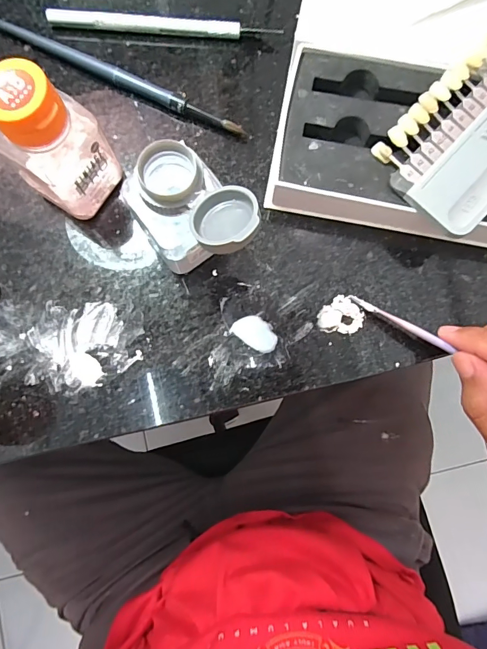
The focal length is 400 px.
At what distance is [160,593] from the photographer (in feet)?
1.243

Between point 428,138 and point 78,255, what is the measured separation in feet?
0.666

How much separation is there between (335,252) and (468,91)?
0.351 ft

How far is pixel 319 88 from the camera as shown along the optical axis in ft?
0.762

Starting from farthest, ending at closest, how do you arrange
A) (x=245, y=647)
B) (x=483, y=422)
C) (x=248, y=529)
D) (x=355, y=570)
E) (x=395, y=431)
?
(x=395, y=431) → (x=248, y=529) → (x=355, y=570) → (x=245, y=647) → (x=483, y=422)

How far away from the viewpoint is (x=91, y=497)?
0.504 meters

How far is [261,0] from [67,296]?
219mm

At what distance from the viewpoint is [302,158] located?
0.727 ft

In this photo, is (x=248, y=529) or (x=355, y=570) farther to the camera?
(x=248, y=529)

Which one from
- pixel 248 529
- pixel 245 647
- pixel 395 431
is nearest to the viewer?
pixel 245 647

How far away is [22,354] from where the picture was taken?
0.224 meters

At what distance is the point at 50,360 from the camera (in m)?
0.224

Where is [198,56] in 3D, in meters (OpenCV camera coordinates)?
(-0.028, -0.164, 0.256)

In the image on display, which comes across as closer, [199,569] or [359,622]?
[359,622]

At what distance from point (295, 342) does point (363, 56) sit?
162 millimetres

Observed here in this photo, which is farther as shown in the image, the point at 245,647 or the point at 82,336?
the point at 245,647

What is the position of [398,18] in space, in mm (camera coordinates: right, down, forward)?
(88, -174, 239)

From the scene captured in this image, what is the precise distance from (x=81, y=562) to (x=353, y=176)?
45.9 cm

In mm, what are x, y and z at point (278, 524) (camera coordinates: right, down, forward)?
(36, 204, 396)

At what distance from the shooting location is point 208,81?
9.98 inches

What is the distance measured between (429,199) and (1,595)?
1.180 metres

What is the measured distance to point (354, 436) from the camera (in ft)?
1.495

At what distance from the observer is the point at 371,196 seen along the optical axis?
0.713 ft
